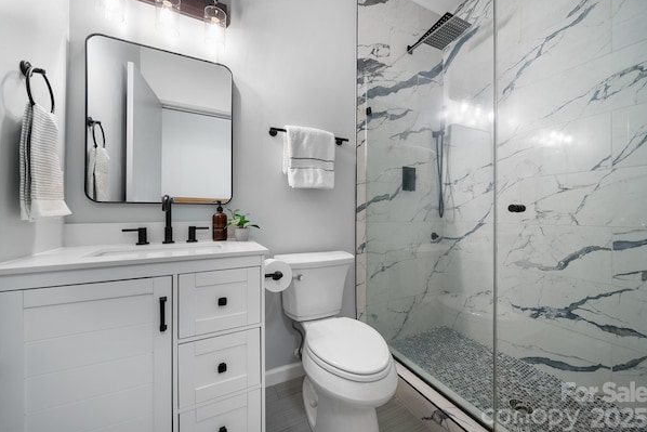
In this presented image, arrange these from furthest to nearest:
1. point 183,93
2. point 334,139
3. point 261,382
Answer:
point 334,139, point 183,93, point 261,382

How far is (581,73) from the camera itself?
144cm

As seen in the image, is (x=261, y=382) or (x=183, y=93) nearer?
(x=261, y=382)

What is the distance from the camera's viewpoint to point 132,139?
1293 mm

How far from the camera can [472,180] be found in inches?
67.8

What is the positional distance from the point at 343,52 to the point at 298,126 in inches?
25.8

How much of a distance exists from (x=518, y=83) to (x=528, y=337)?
1622mm

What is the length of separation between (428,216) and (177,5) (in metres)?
1.85

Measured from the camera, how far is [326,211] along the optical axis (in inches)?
69.5

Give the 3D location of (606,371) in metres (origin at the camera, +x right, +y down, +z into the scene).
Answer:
(1.43, 0.79, 1.33)

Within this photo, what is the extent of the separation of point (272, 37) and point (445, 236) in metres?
1.68

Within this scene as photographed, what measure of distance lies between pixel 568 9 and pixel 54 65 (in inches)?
101

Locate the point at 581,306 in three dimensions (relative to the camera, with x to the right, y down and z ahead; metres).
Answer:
(1.42, 0.50, 1.45)

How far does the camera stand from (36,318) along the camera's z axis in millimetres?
778

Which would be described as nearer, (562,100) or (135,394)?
(135,394)

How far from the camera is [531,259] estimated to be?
165 centimetres

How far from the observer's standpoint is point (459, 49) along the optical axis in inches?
72.1

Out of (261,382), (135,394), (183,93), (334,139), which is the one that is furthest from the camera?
(334,139)

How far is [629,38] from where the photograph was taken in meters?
1.27

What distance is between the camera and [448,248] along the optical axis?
1.80 meters

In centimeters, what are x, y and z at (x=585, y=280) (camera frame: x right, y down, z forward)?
(143, 35, 143)

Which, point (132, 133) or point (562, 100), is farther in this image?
point (562, 100)

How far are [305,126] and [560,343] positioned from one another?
1.98 m
